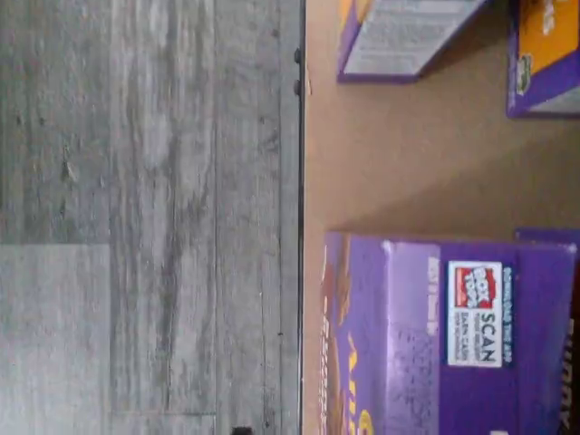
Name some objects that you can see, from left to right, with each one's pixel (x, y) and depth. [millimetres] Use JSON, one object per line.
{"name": "purple cardboard box", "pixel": [381, 41], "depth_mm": 255}
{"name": "purple cardboard box", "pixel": [445, 338], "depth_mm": 129}
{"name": "purple cardboard box", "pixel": [544, 73], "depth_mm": 285}

